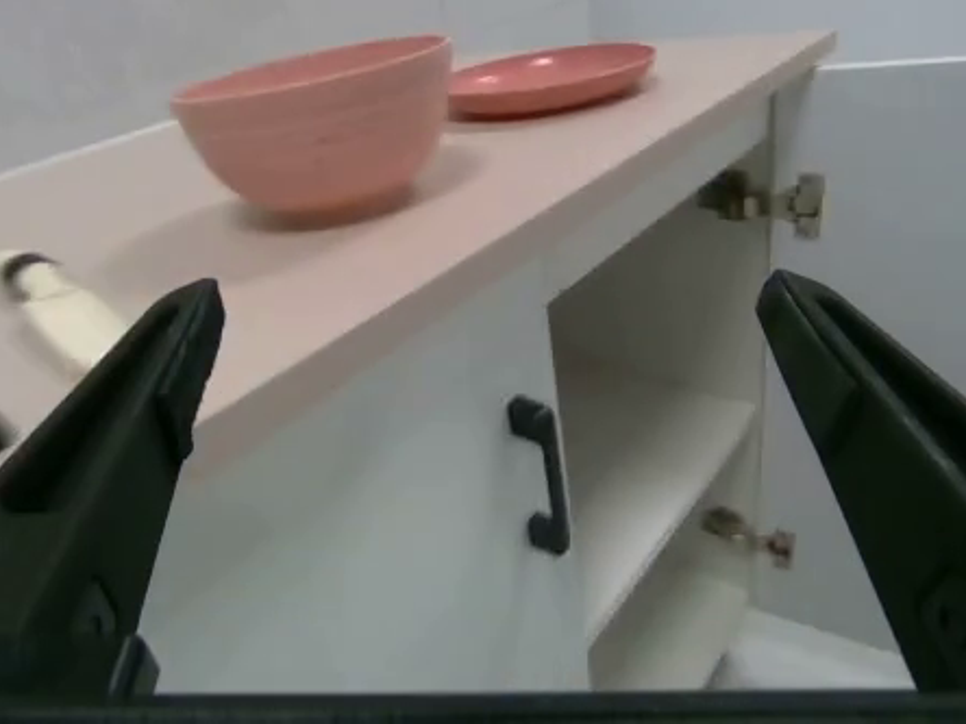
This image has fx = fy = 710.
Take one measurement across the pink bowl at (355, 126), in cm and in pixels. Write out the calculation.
Physical size ≈ 12.6 cm
Edge pixels: (200, 156), (444, 110)
Apparent size = √((444 − 200)² + (156 − 110)²) = 248 px
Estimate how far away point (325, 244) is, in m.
0.35
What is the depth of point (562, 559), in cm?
45.7
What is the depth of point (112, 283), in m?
0.36
